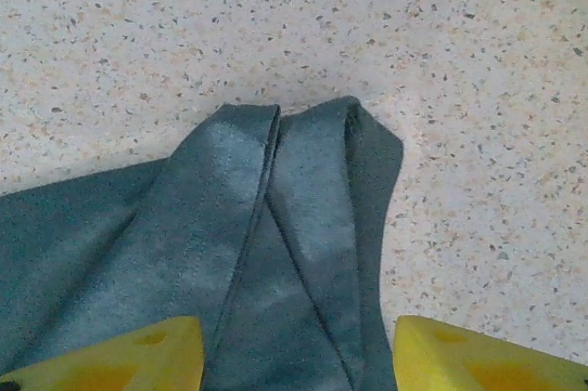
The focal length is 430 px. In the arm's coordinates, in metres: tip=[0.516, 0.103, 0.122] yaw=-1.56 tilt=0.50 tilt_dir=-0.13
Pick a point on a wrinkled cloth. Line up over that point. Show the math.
Wrinkled cloth: at (250, 232)
Going straight down, the gripper lands at: (280, 266)
Gap right in the image ≈ -0.013 m
Gap up in the image ≈ 0.016 m
Image right, in the arm's axes = (cos(yaw), sin(yaw)) = (cos(-1.56), sin(-1.56)) = (0.011, -1.000)
Image up, in the arm's axes = (-sin(yaw), cos(yaw)) = (1.000, 0.011)
Move = gap right * image right + gap up * image up = -0.013 * (0.011, -1.000) + 0.016 * (1.000, 0.011) = (0.016, 0.013) m
Target = tip + move = (0.516, 0.103) + (0.016, 0.013) = (0.532, 0.116) m
Length of the move = sqrt(0.016^2 + 0.013^2) = 0.021 m
Lined up before the move (within 0.02 m)? 0.021 >= 0.02, so no
